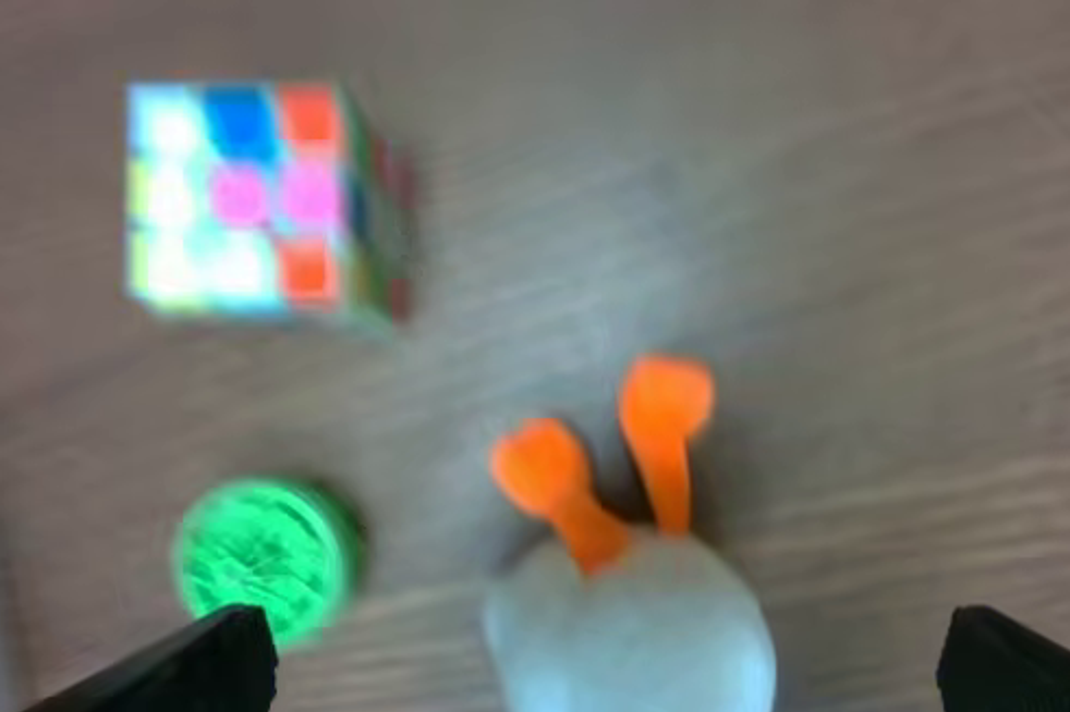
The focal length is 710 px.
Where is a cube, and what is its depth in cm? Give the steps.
Location: (269, 186)
Edges: (266, 316), (272, 83)
Apparent span = sqrt((272 - 266)^2 + (316 - 83)^2) = 233 px
Real span ≈ 6.1 cm
Distance from the camera = focal length * real span / apparent span = 710 * 6.1 / 233 = 18.6 cm
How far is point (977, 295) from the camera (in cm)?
23.0
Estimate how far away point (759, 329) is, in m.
0.23
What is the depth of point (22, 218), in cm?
24.6
